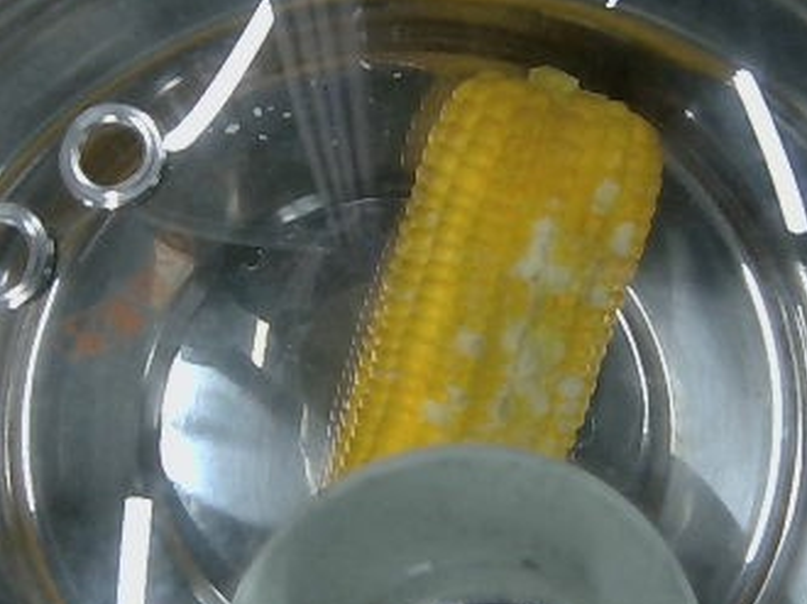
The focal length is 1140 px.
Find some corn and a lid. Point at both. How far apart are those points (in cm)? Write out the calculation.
Corn: at (522, 235), depth ~ 22.8 cm
Lid: at (37, 360), depth ~ 24.1 cm
Difference in the image plane ~ 10.4 cm
Depth difference = 24.1 - 22.8 = 1.3 cm
Distance = sqrt(difference in the image plane**2 + depth difference**2) = sqrt(10.4**2 + 1.3**2) = 10.5 cm
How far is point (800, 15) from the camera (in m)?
0.195
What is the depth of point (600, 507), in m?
0.159
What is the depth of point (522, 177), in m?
0.227
